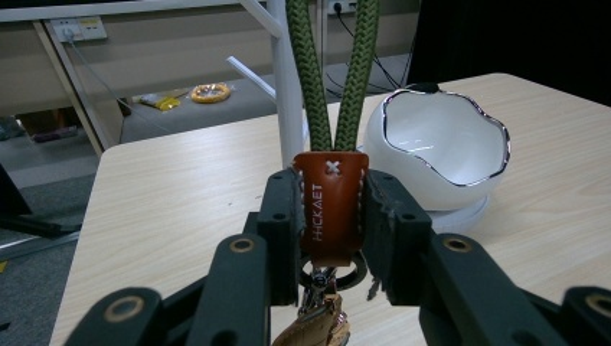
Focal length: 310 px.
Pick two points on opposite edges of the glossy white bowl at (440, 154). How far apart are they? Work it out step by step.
True size ≈ 12.6 cm
Opposite edges: (382, 102), (492, 188)
Size in pixels = √((492 - 382)² + (188 - 102)²) = 140 px
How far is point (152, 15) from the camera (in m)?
1.24
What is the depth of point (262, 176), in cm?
39.4
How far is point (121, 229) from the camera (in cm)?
32.0
